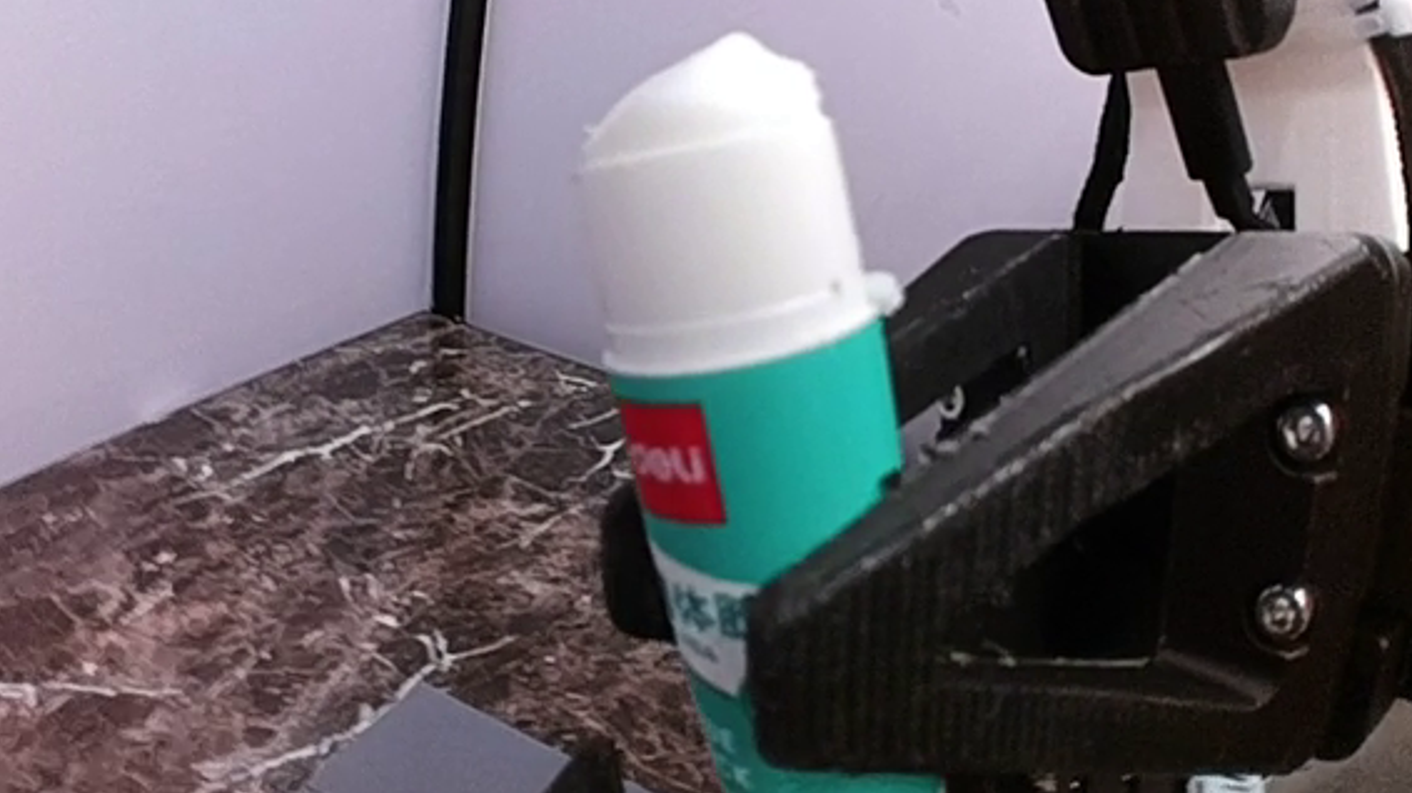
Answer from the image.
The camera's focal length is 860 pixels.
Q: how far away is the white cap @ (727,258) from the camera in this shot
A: 6.2 cm.
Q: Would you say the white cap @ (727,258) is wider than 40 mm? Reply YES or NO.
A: NO.
